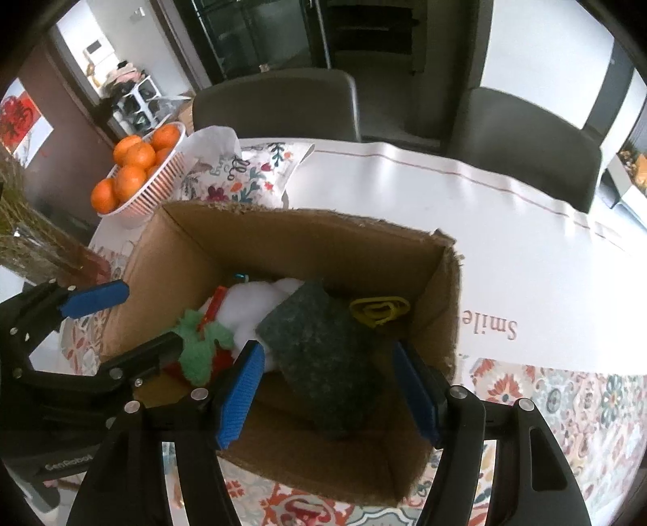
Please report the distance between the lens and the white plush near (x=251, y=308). 0.220 metres
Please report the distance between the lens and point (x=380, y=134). 1.355 metres
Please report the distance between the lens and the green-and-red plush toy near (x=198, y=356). 0.188 metres
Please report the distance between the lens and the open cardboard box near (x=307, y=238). 0.169 metres
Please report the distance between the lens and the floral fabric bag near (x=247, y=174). 0.300 metres
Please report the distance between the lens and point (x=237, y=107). 0.384 metres
